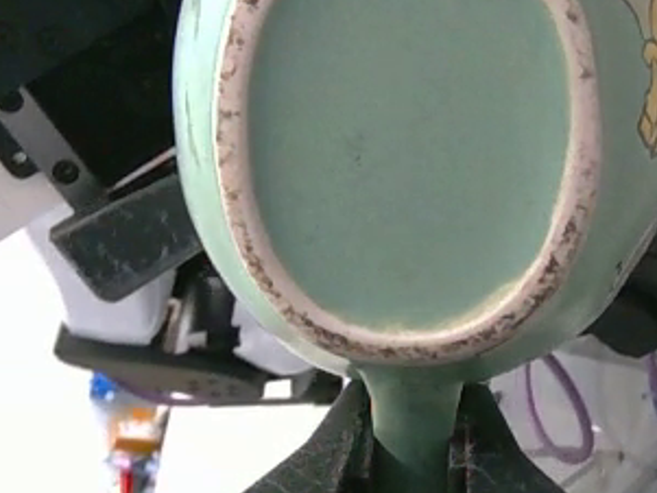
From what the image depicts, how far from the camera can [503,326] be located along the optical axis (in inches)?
3.61

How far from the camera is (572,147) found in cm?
8.8

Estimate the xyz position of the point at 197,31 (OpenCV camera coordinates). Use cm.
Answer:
(-1.4, -2.3, 9.7)

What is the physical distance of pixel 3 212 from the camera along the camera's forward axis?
0.225 metres

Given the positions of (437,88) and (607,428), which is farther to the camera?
(607,428)

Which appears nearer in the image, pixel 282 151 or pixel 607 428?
pixel 282 151

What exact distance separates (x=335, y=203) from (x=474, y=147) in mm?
16

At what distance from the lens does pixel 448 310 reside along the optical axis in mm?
93

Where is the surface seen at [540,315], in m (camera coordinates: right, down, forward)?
(0.023, 0.008, 0.093)

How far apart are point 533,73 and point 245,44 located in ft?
0.096

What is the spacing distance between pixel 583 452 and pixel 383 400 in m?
0.532

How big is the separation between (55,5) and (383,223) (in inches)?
4.79

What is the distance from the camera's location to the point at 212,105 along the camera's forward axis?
9.2cm

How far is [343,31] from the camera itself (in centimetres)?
8.9

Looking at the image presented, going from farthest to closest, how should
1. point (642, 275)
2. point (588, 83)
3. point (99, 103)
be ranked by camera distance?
point (642, 275)
point (99, 103)
point (588, 83)

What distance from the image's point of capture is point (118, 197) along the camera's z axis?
20.5 cm

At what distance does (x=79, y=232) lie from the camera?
0.677 feet

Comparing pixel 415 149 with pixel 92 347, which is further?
pixel 92 347

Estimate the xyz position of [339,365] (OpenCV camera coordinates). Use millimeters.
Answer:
(1, 14, 102)

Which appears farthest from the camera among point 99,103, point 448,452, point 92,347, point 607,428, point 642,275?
point 607,428

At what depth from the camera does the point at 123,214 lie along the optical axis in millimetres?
205

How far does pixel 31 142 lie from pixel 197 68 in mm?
118
